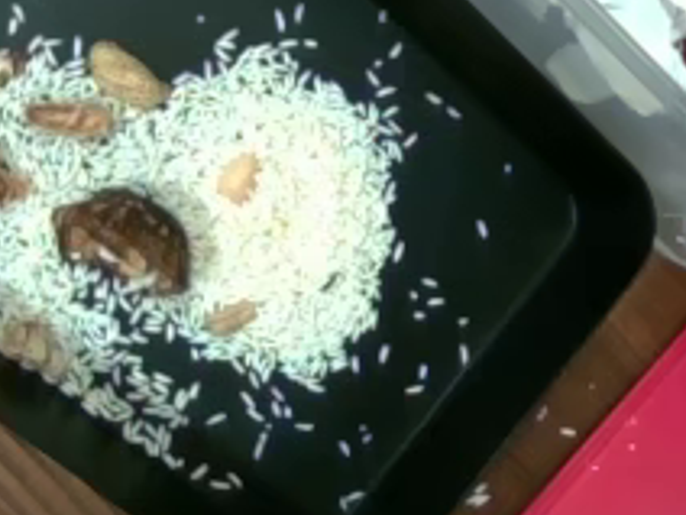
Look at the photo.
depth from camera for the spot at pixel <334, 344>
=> around 366 millimetres
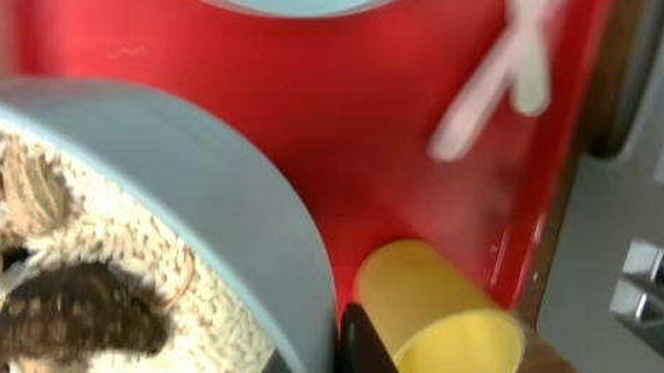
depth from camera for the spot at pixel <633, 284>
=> around 277 millimetres
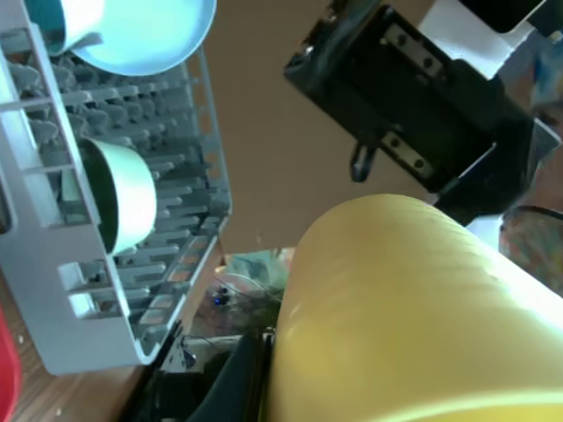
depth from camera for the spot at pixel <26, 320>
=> around 350 millimetres
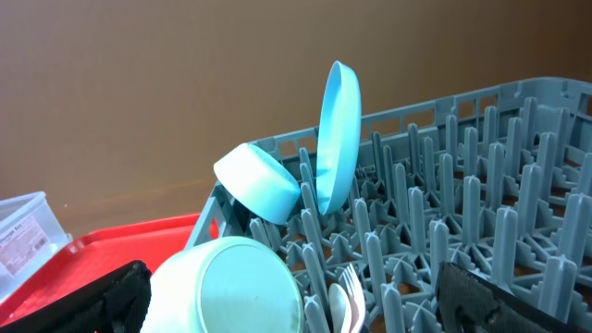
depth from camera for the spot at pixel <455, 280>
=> around 85 millimetres
